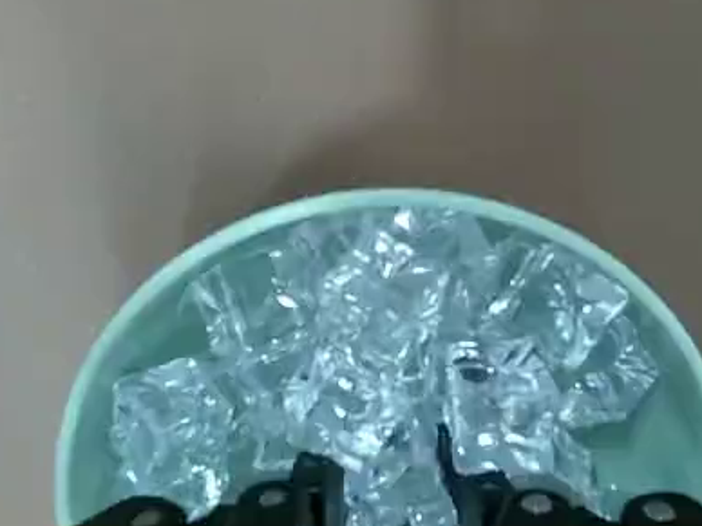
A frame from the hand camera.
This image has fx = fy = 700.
the point at x=547, y=346 → the pale green round dish at x=94, y=387 length (centimetres) = 9.4
the point at x=547, y=346 distance from lens (centimetres) = 15.3
farther from camera (the point at x=156, y=105 vs the pale green round dish at x=94, y=387) = point at x=156, y=105
the point at x=588, y=58 depth (centimetres) = 16.3
